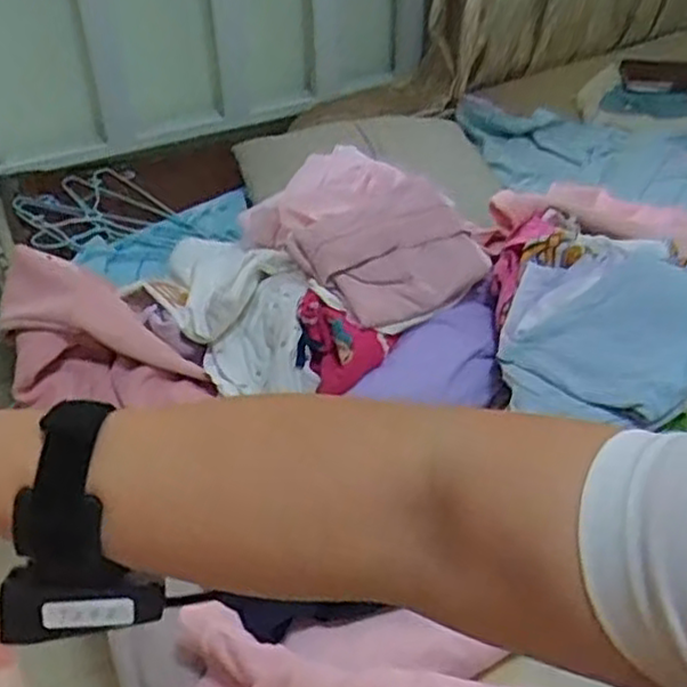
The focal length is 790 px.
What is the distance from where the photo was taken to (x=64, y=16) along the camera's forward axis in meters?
1.247

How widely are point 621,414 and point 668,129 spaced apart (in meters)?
0.968

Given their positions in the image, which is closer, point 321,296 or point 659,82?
point 321,296

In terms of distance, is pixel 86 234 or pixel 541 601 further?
pixel 86 234

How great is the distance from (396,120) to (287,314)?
661 millimetres

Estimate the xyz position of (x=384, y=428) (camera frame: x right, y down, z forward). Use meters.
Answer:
(0.016, 0.034, 0.315)

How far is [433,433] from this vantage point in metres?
0.311

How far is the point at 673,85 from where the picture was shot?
58.22 inches

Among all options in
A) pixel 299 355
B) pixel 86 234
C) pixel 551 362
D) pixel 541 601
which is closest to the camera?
pixel 541 601

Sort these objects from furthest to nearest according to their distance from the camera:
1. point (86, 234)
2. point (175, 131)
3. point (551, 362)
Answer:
point (175, 131) > point (86, 234) > point (551, 362)

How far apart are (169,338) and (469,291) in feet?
1.178

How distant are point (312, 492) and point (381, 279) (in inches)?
23.75

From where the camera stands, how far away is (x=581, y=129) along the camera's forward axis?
1417mm

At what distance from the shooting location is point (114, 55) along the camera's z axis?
1424 millimetres

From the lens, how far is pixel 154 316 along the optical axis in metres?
0.960

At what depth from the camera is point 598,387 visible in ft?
2.207

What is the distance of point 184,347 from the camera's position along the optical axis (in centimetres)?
96.2

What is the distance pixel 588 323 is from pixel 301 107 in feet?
2.965

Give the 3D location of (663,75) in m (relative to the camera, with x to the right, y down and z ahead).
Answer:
(0.595, -0.498, 1.479)

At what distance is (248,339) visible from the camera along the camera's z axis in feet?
3.145

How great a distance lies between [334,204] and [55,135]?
612 mm

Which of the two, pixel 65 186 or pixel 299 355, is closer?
pixel 299 355

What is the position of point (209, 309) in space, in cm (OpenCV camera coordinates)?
(-15.8, -4.0, 93.4)
